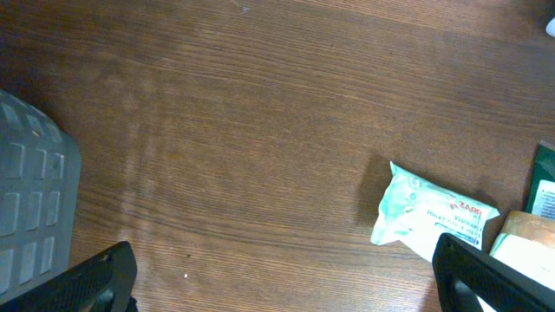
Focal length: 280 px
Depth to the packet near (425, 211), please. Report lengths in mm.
263
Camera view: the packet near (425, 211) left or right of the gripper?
right
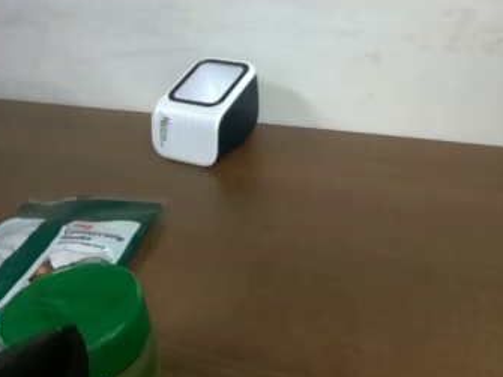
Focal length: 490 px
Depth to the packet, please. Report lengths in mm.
399
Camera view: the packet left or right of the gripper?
left
